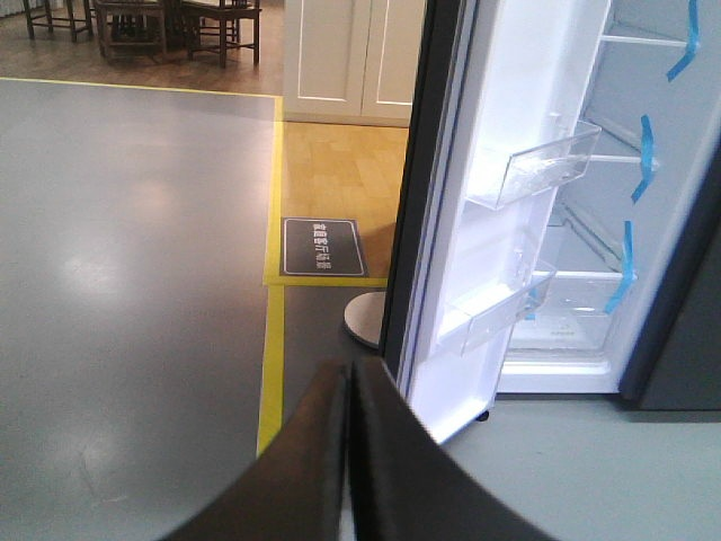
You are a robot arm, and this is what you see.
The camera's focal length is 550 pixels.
Checking: how far is the spot at pixel (508,317) from my camera right now? Roughly is fine. ~1.11 m
Estimate the distance between the camera and the spot at pixel (178,510). Roughly is fine. ~1.10 m
What's the depth of the spot at pixel (321,414) in this frame? Roughly is fine. ~0.09 m
If I'm looking through this camera, how far away is the spot at pixel (153,327)? Roughly is fine. ~1.60 m
Figure out whether the spot at pixel (284,152) or the spot at pixel (649,521) is nearer the camera. the spot at pixel (649,521)
How far does the spot at pixel (321,414) sit from the spot at pixel (178,510)? Roughly is fine. ~1.17 m
Depth to the spot at pixel (202,443), please. Roughly is fine. ~1.26 m
